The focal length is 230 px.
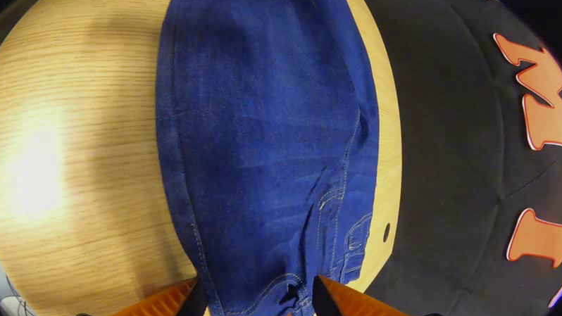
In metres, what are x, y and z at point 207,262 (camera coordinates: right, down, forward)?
(-0.040, 0.065, 0.108)

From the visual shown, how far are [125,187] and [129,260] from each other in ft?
0.138

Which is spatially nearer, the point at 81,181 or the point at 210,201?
the point at 81,181

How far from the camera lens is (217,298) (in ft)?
0.357

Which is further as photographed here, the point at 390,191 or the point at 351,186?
the point at 390,191

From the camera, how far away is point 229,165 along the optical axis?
0.120 m

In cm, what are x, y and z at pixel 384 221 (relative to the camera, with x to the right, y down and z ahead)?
(24.6, 15.8, 47.2)

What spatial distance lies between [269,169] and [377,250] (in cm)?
46.2

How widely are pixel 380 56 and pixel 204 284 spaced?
63.6 cm

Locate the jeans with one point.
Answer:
(260,127)

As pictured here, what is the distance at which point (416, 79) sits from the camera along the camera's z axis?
54.7cm

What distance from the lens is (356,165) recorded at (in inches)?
10.31

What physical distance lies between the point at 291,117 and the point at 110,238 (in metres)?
0.144

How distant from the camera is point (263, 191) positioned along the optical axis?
0.460 ft

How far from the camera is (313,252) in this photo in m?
0.181

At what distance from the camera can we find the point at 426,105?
542 millimetres

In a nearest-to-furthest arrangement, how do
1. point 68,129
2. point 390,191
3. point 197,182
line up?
point 68,129 → point 197,182 → point 390,191

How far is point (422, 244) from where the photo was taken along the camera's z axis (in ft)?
1.827
